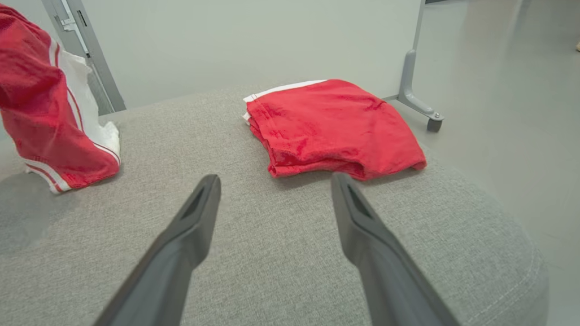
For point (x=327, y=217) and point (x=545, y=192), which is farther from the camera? point (x=545, y=192)
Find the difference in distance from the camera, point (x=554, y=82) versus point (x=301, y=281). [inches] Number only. 46.2
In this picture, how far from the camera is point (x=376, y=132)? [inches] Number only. 11.7
